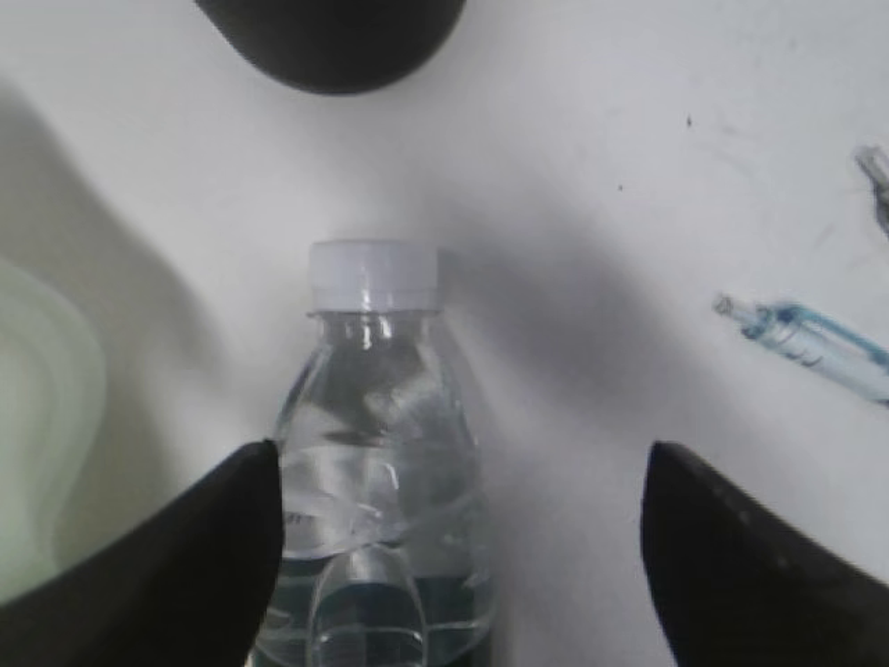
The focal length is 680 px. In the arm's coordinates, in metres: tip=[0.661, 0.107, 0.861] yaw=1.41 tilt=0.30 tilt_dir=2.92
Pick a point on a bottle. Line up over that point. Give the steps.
Bottle: at (331, 47)
Going straight down, the gripper lands at: (450, 410)
Gap right in the image ≈ -0.029 m
Gap up in the image ≈ 0.094 m
Image right, in the arm's axes = (cos(yaw), sin(yaw)) = (cos(1.41), sin(1.41)) = (0.160, 0.987)
Image up, in the arm's axes = (-sin(yaw), cos(yaw)) = (-0.987, 0.160)
Move = gap right × image right + gap up × image up = -0.029 × (0.160, 0.987) + 0.094 × (-0.987, 0.160) = (-0.097, -0.014) m
New position = tip + move = (0.661, 0.107) + (-0.097, -0.014) = (0.564, 0.093) m
Distance to move = √((-0.097)² + (-0.014)²) = 0.098 m
Lined up before moving (within 0.02 m)? 0.098 ≥ 0.02, so no
